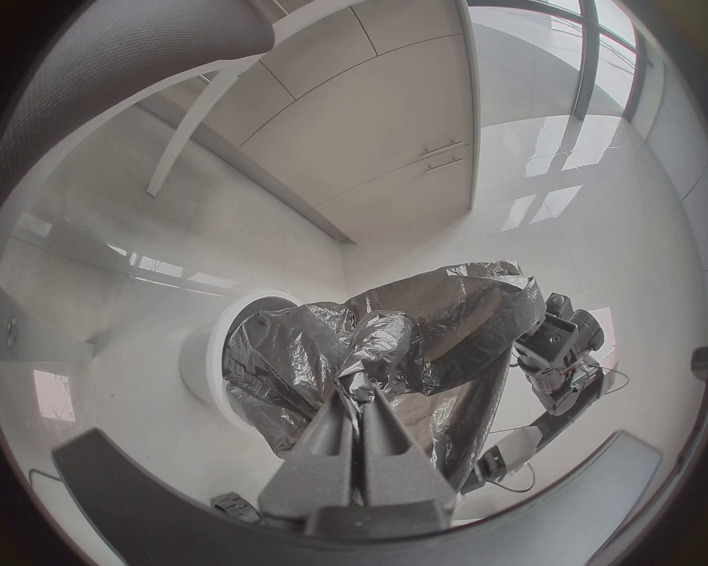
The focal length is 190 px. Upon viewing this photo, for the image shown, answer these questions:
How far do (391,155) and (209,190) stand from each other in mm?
584

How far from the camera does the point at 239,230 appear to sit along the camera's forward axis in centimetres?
53.7

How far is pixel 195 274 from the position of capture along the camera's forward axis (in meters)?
0.387

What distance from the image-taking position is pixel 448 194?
2.505 feet

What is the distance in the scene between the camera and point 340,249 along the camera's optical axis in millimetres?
1166

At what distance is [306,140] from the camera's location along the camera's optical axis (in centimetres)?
47.4

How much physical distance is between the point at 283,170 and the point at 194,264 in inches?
15.97

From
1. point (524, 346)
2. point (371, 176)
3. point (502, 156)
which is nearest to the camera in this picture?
point (524, 346)

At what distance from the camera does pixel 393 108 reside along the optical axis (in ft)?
1.314

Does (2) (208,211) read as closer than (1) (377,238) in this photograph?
Yes

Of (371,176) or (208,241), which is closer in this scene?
(208,241)

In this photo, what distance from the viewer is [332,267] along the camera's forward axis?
3.351 feet

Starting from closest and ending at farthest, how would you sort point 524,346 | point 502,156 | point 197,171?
point 524,346 → point 197,171 → point 502,156

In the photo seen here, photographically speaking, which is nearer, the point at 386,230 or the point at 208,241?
the point at 208,241

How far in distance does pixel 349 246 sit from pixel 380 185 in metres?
0.492

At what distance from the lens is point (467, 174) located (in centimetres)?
64.5

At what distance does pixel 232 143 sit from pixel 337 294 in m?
0.790

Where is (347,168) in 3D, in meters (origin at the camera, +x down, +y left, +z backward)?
(-0.397, 0.020, -0.598)

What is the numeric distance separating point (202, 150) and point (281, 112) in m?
0.300

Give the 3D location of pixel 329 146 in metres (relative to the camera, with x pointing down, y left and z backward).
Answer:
(-0.417, 0.073, -0.506)

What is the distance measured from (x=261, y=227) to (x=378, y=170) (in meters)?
0.462

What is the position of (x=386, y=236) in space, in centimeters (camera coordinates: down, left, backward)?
(-26.8, -18.4, -104.9)

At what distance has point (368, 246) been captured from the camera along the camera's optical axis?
108.9 cm
